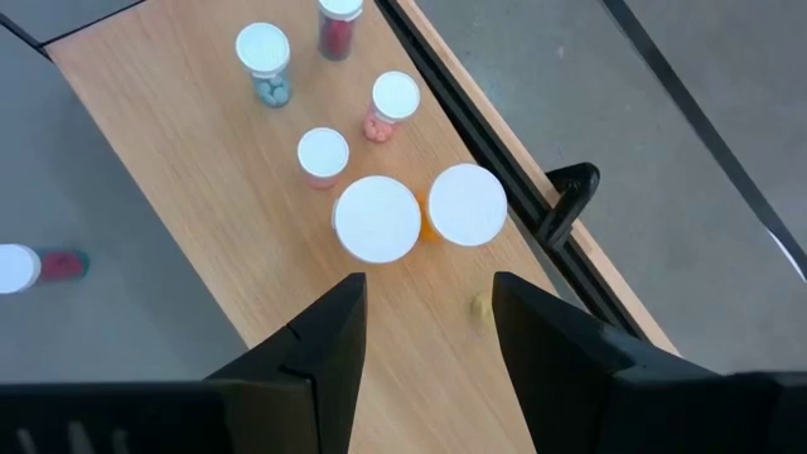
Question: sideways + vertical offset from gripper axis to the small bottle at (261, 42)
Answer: Left by 8.1 cm and up by 7.0 cm.

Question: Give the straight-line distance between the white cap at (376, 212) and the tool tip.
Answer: 10.3 cm.

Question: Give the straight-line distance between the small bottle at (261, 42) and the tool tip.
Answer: 17.0 cm.

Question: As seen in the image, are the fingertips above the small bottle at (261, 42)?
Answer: No.

